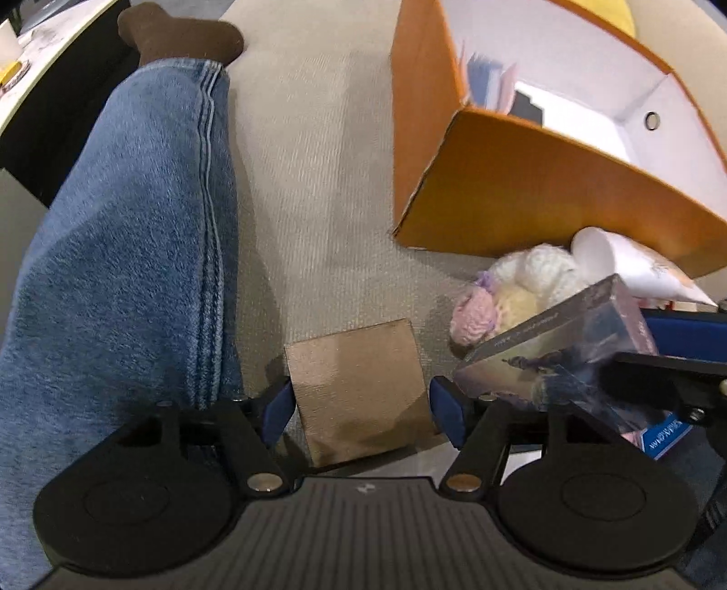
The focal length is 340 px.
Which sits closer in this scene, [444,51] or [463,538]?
[463,538]

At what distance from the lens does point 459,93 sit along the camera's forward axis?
0.10 meters

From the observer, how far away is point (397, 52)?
0.749 ft

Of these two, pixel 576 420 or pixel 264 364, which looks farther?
pixel 264 364

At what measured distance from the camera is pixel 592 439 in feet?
0.23

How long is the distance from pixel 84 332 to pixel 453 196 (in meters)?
0.16

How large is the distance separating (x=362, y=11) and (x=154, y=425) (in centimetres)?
44.3

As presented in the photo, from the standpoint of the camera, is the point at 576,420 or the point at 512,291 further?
the point at 512,291

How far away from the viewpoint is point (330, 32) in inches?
10.74

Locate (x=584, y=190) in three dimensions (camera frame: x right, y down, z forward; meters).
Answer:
(0.096, -0.050, 0.121)

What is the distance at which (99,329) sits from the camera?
0.302ft

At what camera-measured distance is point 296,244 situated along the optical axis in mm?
206

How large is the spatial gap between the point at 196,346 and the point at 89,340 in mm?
44

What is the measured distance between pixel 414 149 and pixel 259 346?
137 mm

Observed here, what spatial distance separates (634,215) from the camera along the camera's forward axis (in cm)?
13.1

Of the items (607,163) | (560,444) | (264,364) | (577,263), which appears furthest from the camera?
(264,364)

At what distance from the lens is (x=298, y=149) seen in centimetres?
22.4

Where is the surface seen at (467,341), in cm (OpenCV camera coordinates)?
(5.3, 1.9, 17.1)

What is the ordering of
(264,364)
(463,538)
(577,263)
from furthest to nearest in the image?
(264,364)
(577,263)
(463,538)

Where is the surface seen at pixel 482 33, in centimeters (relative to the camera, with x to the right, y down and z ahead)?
(10.5, -24.3, 21.9)

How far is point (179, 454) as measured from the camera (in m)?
0.06

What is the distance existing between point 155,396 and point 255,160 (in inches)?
7.02

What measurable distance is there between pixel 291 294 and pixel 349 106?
16.1cm
